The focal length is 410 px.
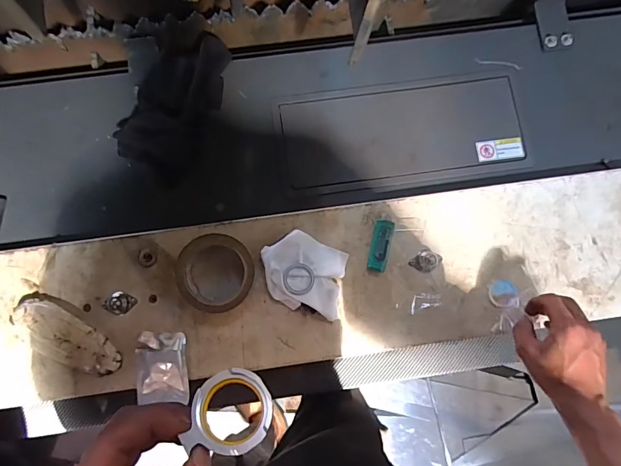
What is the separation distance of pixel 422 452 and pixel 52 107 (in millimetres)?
1421

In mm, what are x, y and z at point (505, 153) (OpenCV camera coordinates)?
(296, -121, 663)

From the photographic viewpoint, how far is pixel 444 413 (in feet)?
4.625

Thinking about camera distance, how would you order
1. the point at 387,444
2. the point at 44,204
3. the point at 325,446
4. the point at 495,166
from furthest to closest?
the point at 387,444 > the point at 495,166 > the point at 44,204 > the point at 325,446

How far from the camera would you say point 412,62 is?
67.6 cm

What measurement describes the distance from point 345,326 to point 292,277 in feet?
0.336

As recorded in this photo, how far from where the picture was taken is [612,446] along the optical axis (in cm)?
42.1

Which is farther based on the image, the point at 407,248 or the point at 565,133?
the point at 565,133

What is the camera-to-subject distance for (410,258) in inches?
23.40

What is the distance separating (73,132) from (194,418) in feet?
1.726

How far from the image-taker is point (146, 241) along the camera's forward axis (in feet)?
1.837

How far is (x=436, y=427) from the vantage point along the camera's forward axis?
4.602ft

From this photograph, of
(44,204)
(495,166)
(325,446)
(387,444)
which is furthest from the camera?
(387,444)

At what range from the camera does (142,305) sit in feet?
1.817

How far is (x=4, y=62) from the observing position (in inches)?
25.60

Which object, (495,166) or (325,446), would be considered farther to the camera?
(495,166)

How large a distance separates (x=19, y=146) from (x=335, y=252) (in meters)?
0.492

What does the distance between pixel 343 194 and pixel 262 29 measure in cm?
32.2

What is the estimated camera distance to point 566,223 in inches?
24.95

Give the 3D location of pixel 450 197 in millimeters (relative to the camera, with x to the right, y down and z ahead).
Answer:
(203, -52, 626)

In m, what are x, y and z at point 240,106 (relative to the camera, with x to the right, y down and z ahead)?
(-0.109, -0.194, 0.632)

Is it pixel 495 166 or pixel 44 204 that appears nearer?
pixel 44 204

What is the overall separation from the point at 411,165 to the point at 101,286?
1.608ft
